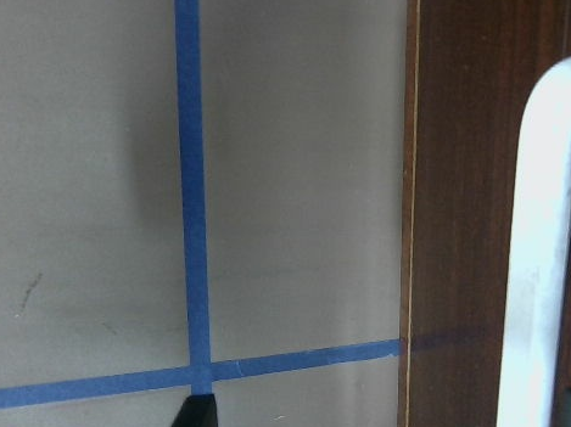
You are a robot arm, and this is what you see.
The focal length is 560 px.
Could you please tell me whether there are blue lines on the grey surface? Yes, there are blue lines on the grey surface.
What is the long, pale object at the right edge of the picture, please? It looks like a white bar handle on a dark brown wooden panel.
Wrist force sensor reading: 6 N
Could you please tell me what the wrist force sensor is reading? The wrist force sensor is reading 6 N.
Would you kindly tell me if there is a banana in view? No, there is no banana in view.
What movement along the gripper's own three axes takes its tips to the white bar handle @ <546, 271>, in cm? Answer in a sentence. In gripper coordinates, the offset from the fingertips to the white bar handle @ <546, 271> is 3.6 cm right, 4.4 cm up and 2.1 cm back.
